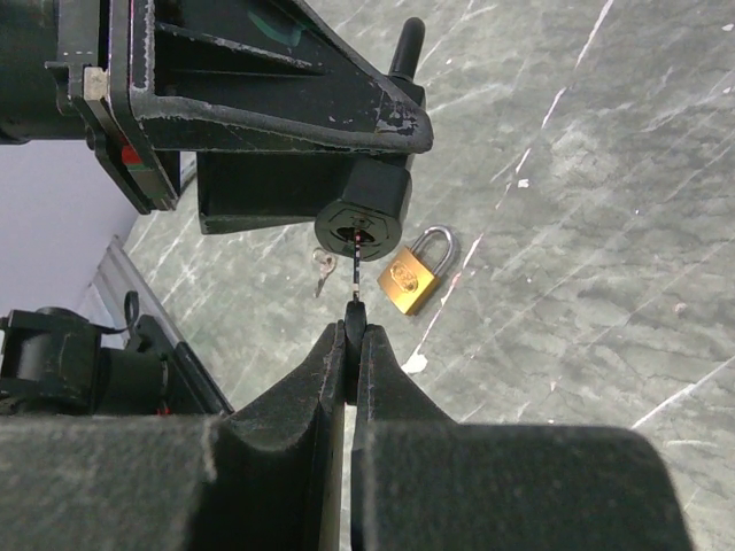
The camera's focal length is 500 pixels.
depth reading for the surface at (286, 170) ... 19.9 cm
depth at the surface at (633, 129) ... 25.9 cm
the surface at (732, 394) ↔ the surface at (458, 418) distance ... 13.0 cm
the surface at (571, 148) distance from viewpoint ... 27.9 cm
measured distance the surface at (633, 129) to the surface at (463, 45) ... 15.2 cm
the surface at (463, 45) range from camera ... 35.8 cm
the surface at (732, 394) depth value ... 20.0 cm
